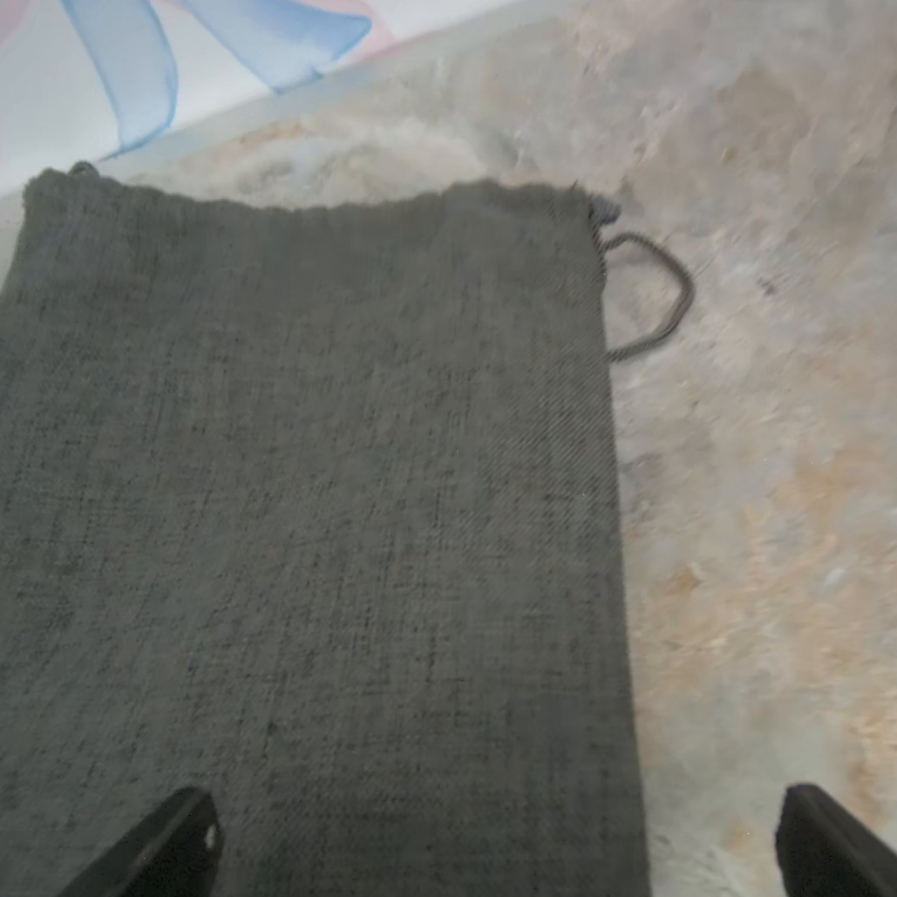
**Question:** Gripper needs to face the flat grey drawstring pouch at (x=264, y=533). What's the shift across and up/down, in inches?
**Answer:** left by 2.6 inches; up by 0.1 inches

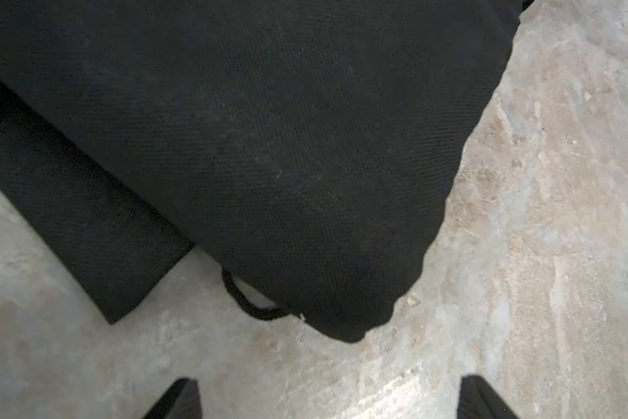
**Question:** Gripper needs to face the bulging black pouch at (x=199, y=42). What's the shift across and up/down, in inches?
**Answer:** left by 1.4 inches; up by 2.5 inches

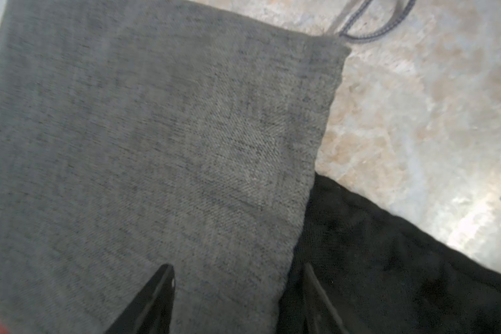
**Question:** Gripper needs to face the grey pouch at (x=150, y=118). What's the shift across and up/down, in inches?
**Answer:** left by 2.0 inches; up by 1.8 inches

